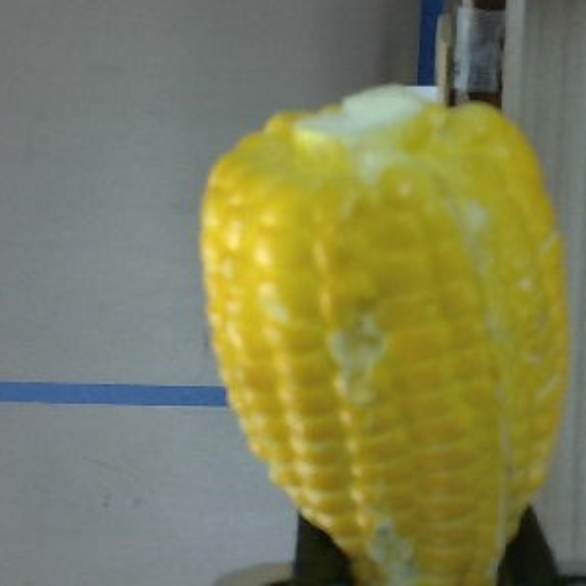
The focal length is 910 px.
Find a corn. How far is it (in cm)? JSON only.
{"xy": [383, 255], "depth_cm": 11.2}
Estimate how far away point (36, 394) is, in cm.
43.5
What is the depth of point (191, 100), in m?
0.42
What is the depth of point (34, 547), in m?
0.45
